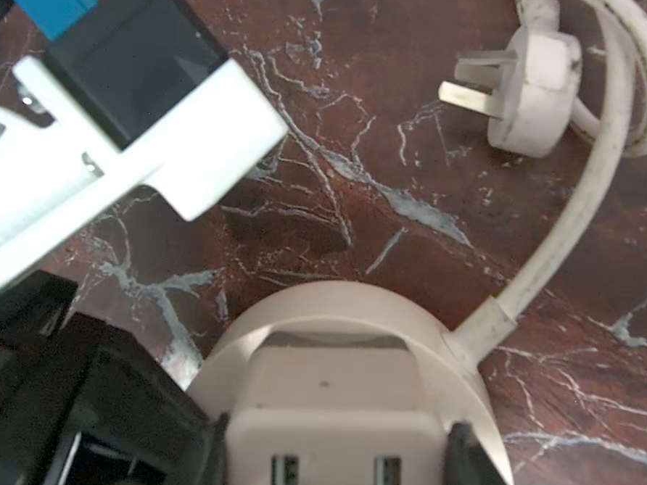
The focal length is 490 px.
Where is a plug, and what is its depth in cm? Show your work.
Pixel: (334, 431)
Opposite edges: (227, 449), (444, 449)
Size in pixels = 444 - 227 = 217 px
Real size: about 3.8 cm
Depth = focal length * real size / size in pixels = 490 * 3.8 / 217 = 8.6 cm
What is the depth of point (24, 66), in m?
0.095
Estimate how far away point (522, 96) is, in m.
0.143
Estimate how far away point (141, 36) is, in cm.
10.2
